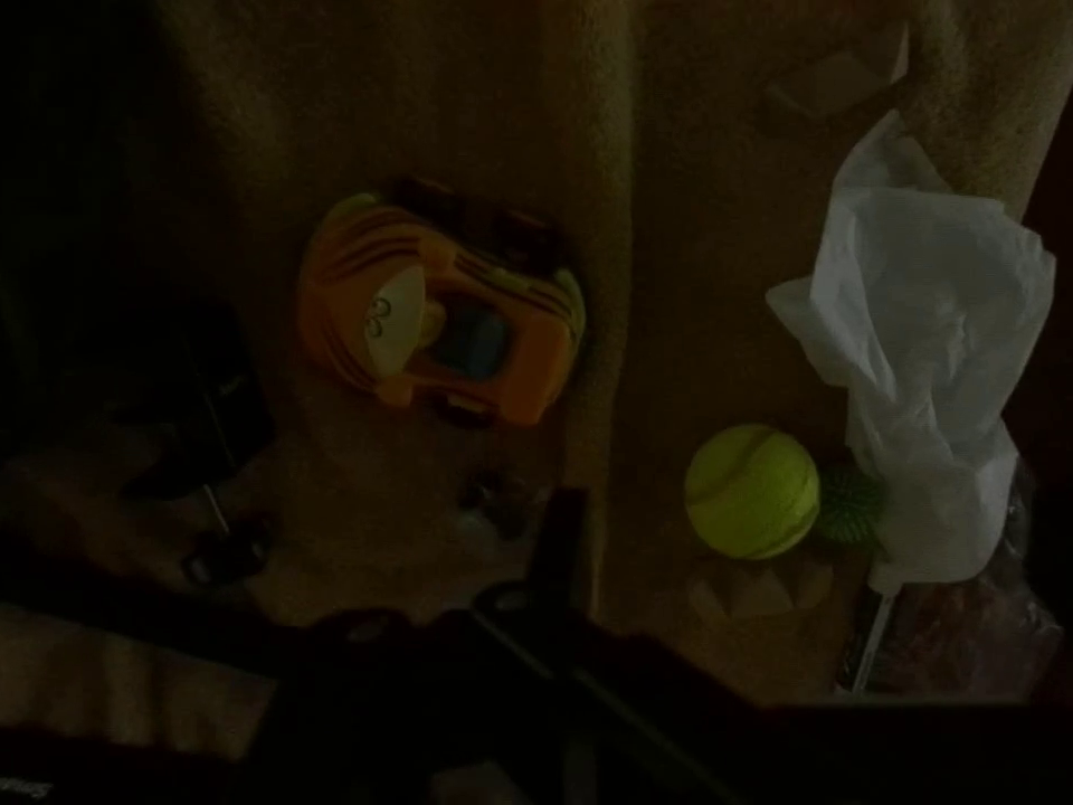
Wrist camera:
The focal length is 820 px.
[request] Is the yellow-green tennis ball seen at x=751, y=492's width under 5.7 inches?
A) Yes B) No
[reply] A
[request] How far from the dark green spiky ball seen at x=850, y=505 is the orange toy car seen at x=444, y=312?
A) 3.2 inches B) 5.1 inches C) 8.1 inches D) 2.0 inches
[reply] C
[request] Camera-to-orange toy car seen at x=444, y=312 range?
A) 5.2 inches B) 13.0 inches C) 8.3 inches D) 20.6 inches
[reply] B
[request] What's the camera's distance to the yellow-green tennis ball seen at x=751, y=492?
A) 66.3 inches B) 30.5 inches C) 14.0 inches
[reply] C
